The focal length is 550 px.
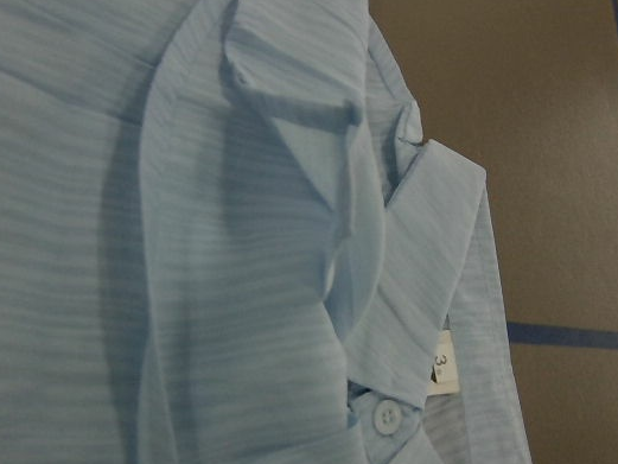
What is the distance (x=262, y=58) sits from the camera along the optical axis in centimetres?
19.8

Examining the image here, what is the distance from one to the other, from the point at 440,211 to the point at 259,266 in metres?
0.105

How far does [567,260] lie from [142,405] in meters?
0.250

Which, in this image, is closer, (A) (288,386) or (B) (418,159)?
(A) (288,386)

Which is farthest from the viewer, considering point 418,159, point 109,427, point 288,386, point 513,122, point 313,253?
point 513,122

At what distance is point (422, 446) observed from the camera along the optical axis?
20.6cm

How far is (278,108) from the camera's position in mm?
196

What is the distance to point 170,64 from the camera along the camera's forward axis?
7.04 inches

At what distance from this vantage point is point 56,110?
0.153 metres

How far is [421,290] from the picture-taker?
225 millimetres

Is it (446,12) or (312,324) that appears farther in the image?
(446,12)

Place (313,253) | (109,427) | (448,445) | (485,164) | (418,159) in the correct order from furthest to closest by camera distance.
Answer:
1. (485,164)
2. (418,159)
3. (448,445)
4. (313,253)
5. (109,427)

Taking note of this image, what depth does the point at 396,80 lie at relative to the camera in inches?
10.08

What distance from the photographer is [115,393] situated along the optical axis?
145 mm

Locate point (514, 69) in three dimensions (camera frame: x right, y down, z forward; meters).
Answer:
(0.120, -0.095, 0.324)

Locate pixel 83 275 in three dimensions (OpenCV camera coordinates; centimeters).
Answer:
(-6.1, 1.2, 14.6)

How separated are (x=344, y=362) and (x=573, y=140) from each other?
24.7 cm

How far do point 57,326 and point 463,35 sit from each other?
0.837 feet

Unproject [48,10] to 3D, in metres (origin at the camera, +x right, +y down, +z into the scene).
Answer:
(-0.077, -0.065, 0.159)

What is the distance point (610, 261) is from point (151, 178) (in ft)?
0.955

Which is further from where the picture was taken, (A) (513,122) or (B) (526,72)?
(B) (526,72)

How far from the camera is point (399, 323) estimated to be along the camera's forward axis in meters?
0.212

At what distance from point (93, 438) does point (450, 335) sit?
0.481 ft
